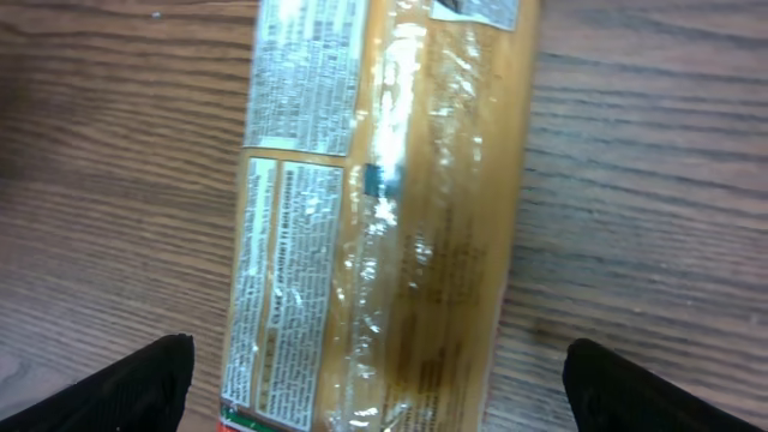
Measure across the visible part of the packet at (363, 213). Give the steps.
True span ≈ 7.9 cm
Opposite edges: (239, 200), (513, 230)
Span in the image = √((513 - 239)² + (230 - 200)²) = 276 px
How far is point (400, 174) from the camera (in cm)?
10.0
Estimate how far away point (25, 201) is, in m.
0.176
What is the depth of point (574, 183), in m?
0.119
